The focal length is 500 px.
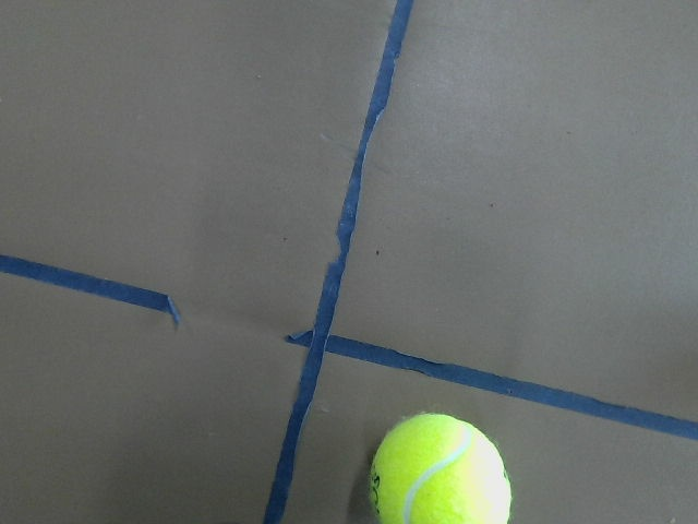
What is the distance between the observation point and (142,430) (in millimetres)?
287

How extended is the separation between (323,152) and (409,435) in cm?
16.8

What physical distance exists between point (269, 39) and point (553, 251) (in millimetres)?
216

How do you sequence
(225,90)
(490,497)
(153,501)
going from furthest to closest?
1. (225,90)
2. (153,501)
3. (490,497)

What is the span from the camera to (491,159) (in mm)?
306

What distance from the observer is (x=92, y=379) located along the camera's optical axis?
0.950 ft

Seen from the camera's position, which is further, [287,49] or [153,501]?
[287,49]

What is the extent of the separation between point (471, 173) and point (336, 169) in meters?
0.082

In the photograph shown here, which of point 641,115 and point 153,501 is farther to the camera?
point 641,115

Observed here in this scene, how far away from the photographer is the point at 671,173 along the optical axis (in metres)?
0.307

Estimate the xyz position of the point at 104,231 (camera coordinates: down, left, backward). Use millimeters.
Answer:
(-17, 146, -298)

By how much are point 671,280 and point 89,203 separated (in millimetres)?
349

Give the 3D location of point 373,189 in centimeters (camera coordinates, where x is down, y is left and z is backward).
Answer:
(-4.3, -1.4, -30.3)

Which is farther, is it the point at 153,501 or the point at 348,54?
the point at 348,54

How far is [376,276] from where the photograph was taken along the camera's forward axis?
11.72 inches

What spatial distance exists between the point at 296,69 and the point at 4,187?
0.618ft

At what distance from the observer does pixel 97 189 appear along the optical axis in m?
0.301

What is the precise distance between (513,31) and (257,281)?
221mm

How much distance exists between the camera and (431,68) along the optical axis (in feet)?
1.024

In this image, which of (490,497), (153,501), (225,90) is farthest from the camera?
(225,90)

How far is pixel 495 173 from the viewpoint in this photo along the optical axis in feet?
1.002

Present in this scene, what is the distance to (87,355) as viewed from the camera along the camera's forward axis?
0.954ft

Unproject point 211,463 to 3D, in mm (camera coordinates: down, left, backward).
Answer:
(115, 79, -285)
